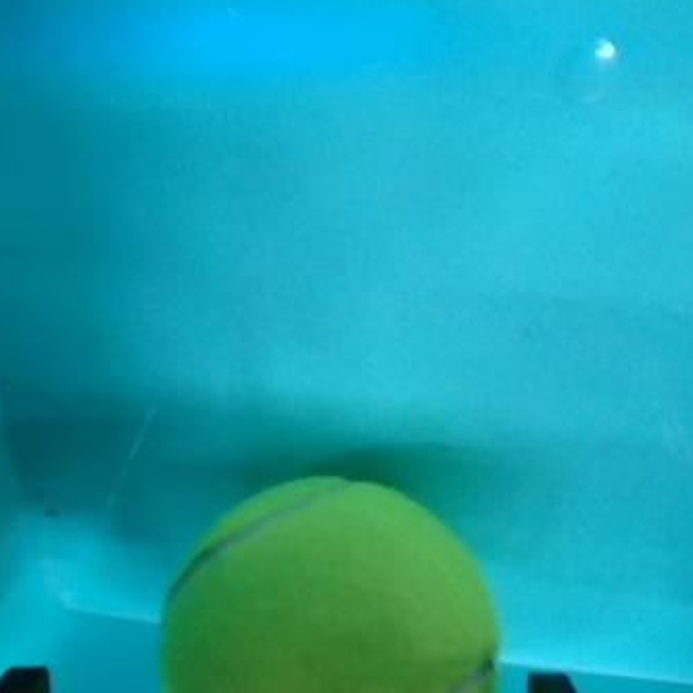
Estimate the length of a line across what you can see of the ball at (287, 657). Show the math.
True span ≈ 6.2 cm
Opposite edges: (159, 657), (495, 657)
Span in the image = 495 - 159 = 336 px
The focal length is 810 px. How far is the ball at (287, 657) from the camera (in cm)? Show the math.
Distance = focal length × true span / span in the image = 810 × 6.2 / 336 = 14.9 cm
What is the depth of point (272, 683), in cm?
13.6
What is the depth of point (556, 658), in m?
0.209
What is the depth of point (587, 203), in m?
0.134
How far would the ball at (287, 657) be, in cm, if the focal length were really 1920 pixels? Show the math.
Distance = focal length × true span / span in the image = 1920 × 6.2 / 336 = 35.4 cm
